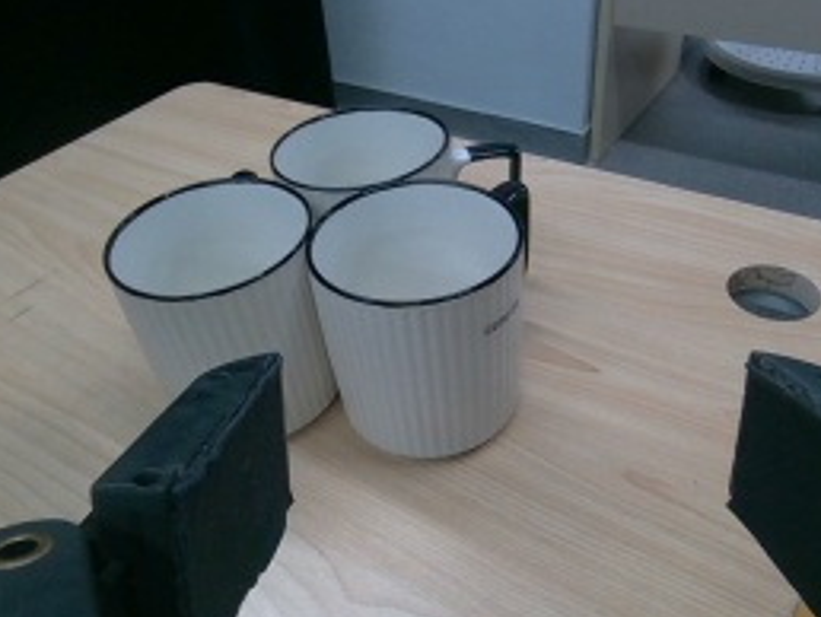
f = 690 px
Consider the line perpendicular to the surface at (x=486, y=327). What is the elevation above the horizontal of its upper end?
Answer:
1 deg.
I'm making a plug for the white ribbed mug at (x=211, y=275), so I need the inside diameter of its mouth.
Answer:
3.3 inches.
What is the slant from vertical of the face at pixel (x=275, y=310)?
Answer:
1 deg.
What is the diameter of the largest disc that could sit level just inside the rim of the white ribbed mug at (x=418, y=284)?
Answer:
3.2 inches.
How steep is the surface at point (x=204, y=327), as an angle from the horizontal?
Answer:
88 deg.
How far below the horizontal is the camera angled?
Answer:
40 deg.
